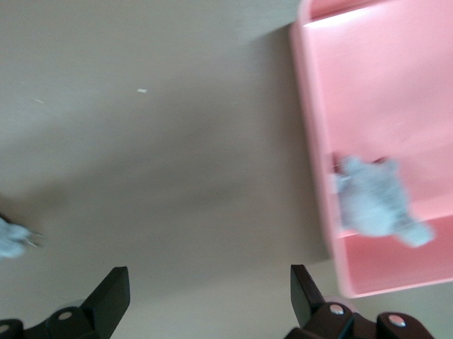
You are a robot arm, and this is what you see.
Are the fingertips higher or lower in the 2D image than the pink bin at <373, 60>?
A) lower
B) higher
A) lower
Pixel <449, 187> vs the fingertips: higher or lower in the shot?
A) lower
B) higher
B) higher
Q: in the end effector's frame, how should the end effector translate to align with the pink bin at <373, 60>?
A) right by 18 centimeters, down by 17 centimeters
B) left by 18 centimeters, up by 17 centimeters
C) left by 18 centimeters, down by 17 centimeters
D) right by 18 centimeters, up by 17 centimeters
D) right by 18 centimeters, up by 17 centimeters
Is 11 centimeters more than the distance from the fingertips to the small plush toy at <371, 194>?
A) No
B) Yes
A) No
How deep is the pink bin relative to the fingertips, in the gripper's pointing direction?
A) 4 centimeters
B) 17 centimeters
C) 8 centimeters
B) 17 centimeters
